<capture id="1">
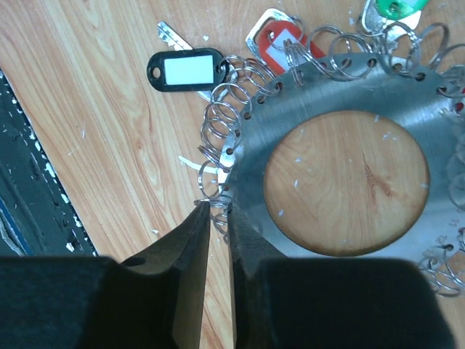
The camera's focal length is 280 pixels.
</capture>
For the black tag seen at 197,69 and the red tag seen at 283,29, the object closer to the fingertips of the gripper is the black tag.
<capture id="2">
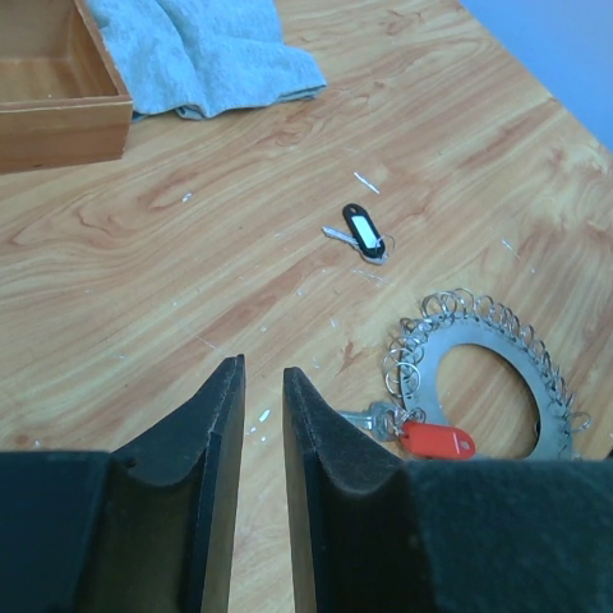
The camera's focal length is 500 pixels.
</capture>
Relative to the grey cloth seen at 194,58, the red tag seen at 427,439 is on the right in the image.
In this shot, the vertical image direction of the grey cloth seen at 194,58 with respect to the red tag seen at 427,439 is up.
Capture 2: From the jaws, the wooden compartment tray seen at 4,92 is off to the left as seen in the photo.
